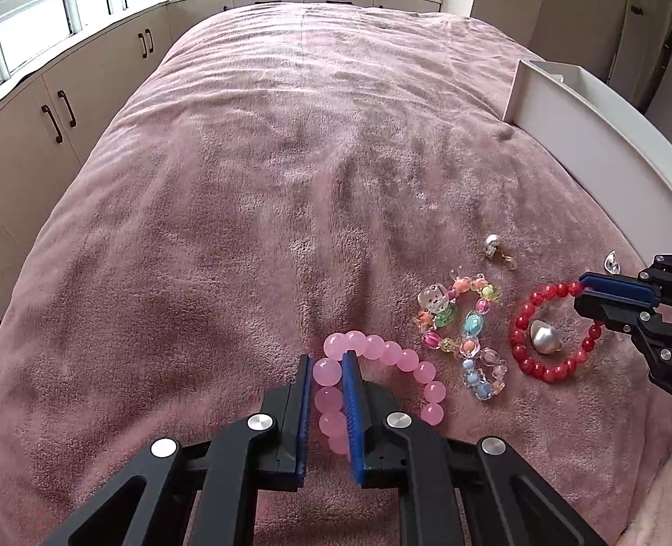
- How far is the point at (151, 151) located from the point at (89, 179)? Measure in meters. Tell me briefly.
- The distance from the point at (151, 151) to the point at (89, 179) is 0.067 meters.
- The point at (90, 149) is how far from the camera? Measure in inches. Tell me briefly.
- Looking through the camera, the point at (90, 149) is about 26.9 inches away.
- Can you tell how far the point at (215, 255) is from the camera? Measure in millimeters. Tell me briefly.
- In camera coordinates, the point at (215, 255) has a depth of 174 millimeters.
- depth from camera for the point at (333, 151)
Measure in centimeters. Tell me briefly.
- From the viewpoint of this photo, the point at (333, 151) is 23.2 centimeters away.
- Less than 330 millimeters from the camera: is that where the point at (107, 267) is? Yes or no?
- Yes.
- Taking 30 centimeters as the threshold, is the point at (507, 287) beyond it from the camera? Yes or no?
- No.
